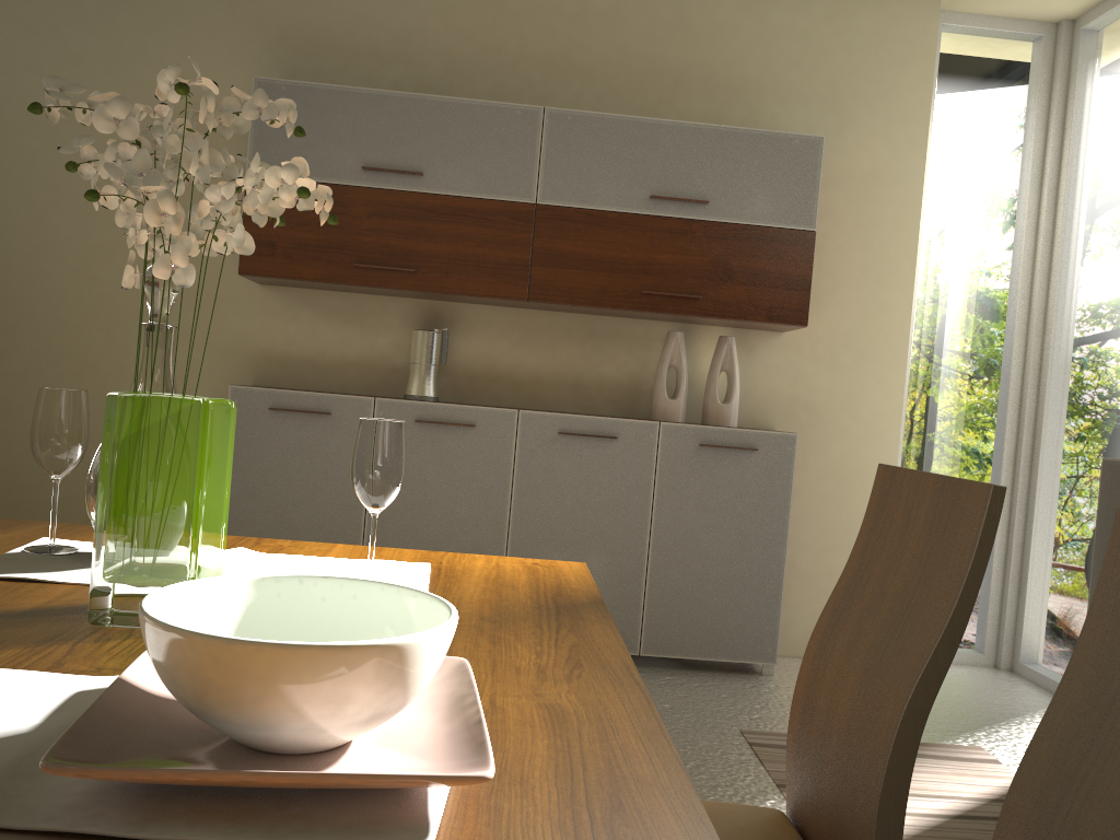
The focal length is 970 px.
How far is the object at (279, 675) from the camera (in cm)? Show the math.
Opposite edges: (140, 627), (457, 627)
Real size ≈ 24.2 cm
Size in the image = 457 − 140 = 317 px
Depth = focal length × real size ÷ size in the image = 970 × 24.2 ÷ 317 = 74.1 cm
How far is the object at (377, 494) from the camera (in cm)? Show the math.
Opposite edges: (372, 417), (372, 559)
Real size ≈ 19.5 cm
Size in the image = 559 − 417 = 142 px
Depth = focal length × real size ÷ size in the image = 970 × 19.5 ÷ 142 = 133.2 cm
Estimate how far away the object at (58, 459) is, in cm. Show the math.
Opposite edges: (59, 388), (56, 555)
Real size ≈ 23.8 cm
Size in the image = √((59 − 56)² + (555 − 388)²) = 167 px
Depth = focal length × real size ÷ size in the image = 970 × 23.8 ÷ 167 = 138.2 cm
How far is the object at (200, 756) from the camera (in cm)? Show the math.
Opposite edges: (45, 753), (493, 756)
Real size ≈ 34.1 cm
Size in the image = √((493 − 45)² + (756 − 753)²) = 448 px
Depth = focal length × real size ÷ size in the image = 970 × 34.1 ÷ 448 = 73.8 cm
